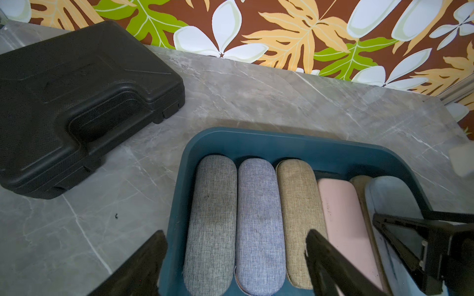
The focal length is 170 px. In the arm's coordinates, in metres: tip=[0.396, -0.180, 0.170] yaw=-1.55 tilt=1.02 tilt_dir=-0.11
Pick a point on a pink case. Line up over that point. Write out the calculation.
Pink case: pixel (348, 236)
Going straight down, the gripper lands at: (215, 246)
Error right in the picture ~ 0.187 m
Error up in the picture ~ 0.012 m
Picture right, in the arm's axes = (cos(yaw), sin(yaw)) = (cos(-1.55), sin(-1.55)) = (0.021, -1.000)
Picture up, in the arm's axes = (-sin(yaw), cos(yaw)) = (1.000, 0.021)
Move = error right * picture right + error up * picture up = 0.187 * (0.021, -1.000) + 0.012 * (1.000, 0.021) = (0.016, -0.187) m
New position = tip + move = (0.396, -0.180) + (0.016, -0.187) = (0.412, -0.367) m
Distance to move = sqrt(0.016**2 + (-0.187)**2) = 0.188 m
Lined up already (within 0.02 m)? 0.188 >= 0.02, so no
